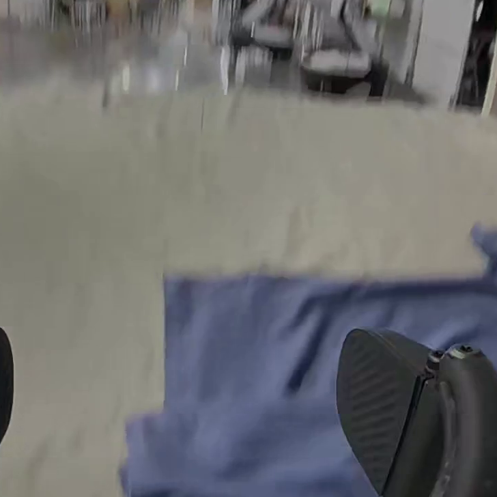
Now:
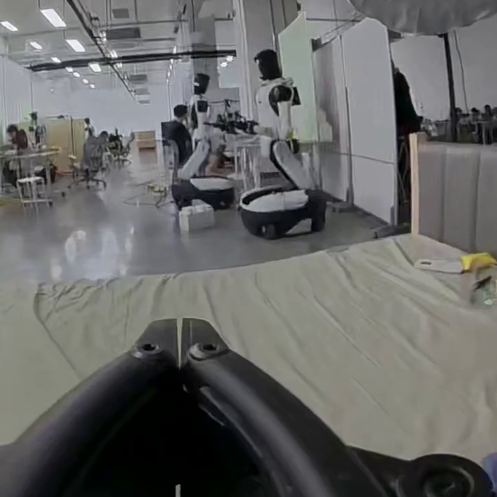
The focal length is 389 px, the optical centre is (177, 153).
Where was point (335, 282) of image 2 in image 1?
[414, 132]
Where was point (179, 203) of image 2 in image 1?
[238, 48]
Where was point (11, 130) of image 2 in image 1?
out of view
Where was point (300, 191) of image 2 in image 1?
[364, 57]
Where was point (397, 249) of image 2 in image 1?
[470, 122]
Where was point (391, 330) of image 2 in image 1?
[472, 184]
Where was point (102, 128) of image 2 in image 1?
out of view
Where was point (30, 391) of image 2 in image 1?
[101, 177]
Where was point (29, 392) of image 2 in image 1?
[100, 178]
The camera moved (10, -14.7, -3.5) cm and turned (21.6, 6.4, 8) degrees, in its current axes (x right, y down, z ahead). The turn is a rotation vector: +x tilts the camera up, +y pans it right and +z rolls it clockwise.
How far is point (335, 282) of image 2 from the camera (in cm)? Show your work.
Match in image 1: (414, 132)
Lens distortion: too large to triangulate
Depth ≈ 101.6 cm
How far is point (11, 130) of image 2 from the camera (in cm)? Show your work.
Match in image 1: out of view, so can't triangulate
Depth ≈ 660.4 cm
